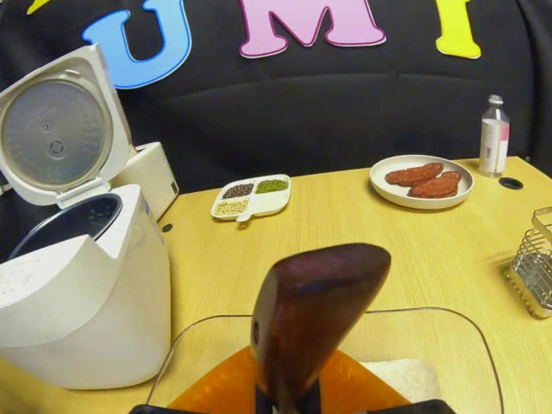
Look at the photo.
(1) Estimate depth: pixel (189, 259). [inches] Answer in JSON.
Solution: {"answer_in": 16.9}
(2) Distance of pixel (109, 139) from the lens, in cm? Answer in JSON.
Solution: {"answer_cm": 31.2}
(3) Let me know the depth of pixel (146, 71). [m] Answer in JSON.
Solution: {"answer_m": 0.562}
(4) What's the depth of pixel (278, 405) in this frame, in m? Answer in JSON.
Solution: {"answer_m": 0.072}
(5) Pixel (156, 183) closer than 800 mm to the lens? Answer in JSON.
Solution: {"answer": true}
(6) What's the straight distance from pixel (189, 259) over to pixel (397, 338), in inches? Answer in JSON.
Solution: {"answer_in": 13.3}
